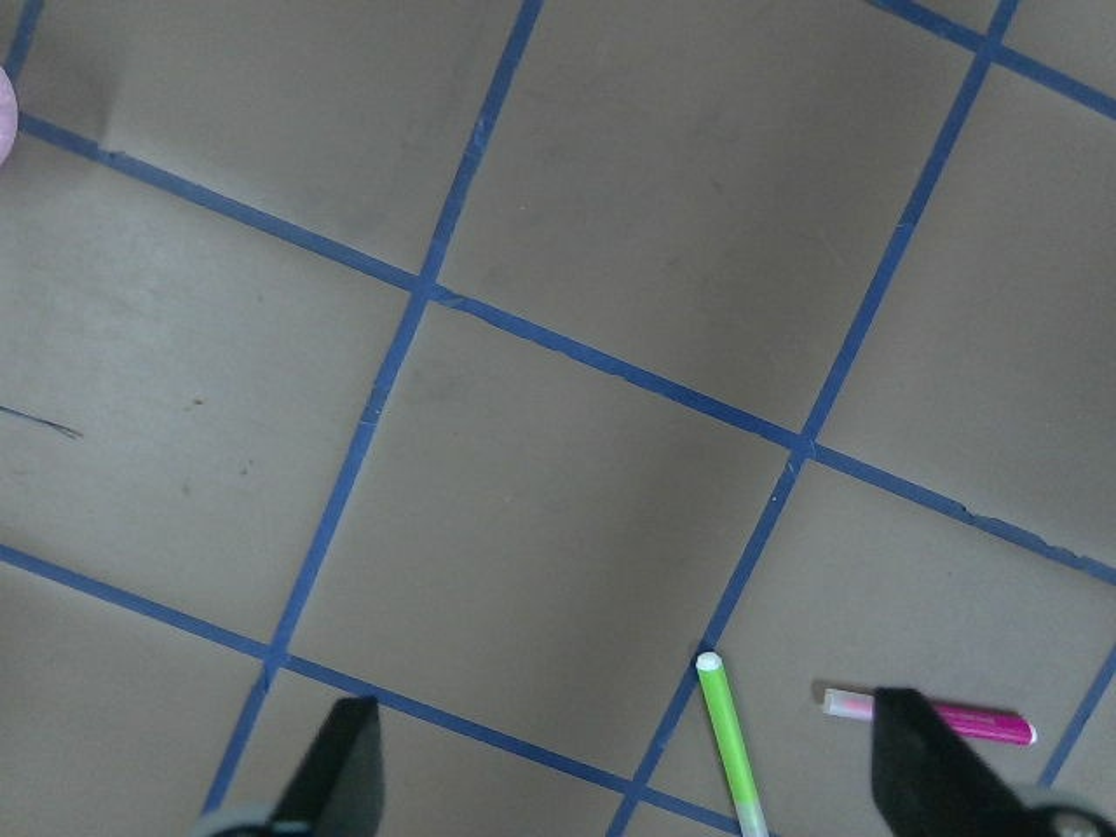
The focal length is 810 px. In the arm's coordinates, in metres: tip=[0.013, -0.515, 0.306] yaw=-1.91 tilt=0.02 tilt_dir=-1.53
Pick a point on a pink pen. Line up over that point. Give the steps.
Pink pen: at (1005, 728)
Going straight down, the gripper lands at: (572, 462)
Offset right in the image ≈ 0.263 m
Offset up in the image ≈ -0.174 m
Image right, in the arm's axes = (cos(yaw), sin(yaw)) = (cos(-1.91), sin(-1.91)) = (-0.333, -0.943)
Image up, in the arm's axes = (-sin(yaw), cos(yaw)) = (0.943, -0.333)
Move = offset right × image right + offset up × image up = 0.263 × (-0.333, -0.943) + (-0.174) × (0.943, -0.333) = (-0.252, -0.190) m
Target = tip + move = (0.013, -0.515) + (-0.252, -0.190) = (-0.239, -0.705) m
Length of the move = √((-0.252)² + (-0.190)²) = 0.316 m
Already lined up (within 0.02 m)? 0.316 ≥ 0.02, so no
